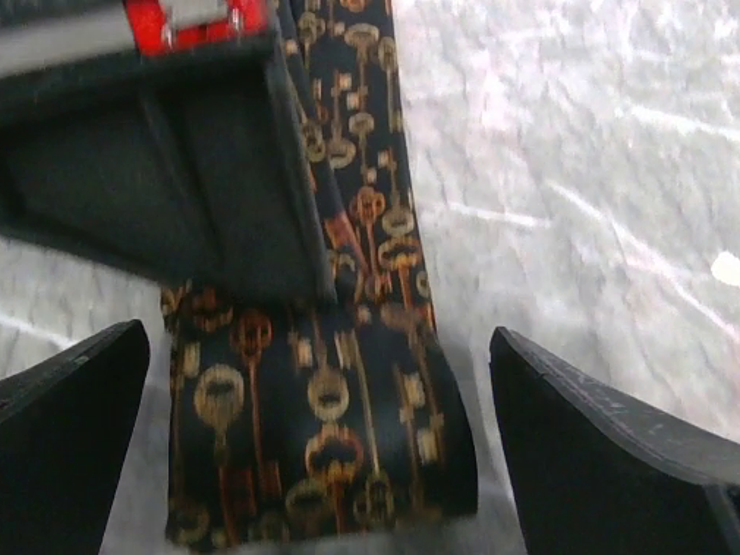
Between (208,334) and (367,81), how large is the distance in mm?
98

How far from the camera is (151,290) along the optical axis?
180 millimetres

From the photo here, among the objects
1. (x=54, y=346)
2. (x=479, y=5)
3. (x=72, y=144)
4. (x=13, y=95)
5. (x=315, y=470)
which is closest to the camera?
(x=13, y=95)

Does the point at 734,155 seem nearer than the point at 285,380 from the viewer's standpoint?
No

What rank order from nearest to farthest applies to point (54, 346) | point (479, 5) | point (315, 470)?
point (315, 470), point (54, 346), point (479, 5)

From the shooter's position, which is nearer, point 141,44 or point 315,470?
point 141,44

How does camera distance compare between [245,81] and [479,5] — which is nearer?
[245,81]

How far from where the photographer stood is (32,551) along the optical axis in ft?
0.309

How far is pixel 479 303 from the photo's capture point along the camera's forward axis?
6.99 inches

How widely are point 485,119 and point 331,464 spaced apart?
0.121 metres

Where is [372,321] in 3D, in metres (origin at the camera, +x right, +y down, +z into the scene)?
(0.001, 0.011, 0.153)

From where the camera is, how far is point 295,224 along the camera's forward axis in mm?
133

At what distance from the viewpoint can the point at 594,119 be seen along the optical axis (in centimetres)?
20.2

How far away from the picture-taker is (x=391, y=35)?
0.209 meters

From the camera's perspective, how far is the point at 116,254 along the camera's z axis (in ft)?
0.425

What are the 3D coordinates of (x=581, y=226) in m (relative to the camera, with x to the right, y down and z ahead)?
(0.061, -0.015, 0.187)

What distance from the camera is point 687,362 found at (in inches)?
6.71

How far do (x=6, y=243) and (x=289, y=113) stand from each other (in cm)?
12.4

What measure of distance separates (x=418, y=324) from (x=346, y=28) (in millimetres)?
109

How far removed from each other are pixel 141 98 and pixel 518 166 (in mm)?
124

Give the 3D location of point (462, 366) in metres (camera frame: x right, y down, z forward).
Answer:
(0.024, 0.024, 0.170)

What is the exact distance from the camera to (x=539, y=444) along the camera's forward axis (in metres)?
0.114

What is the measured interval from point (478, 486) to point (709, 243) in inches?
3.82
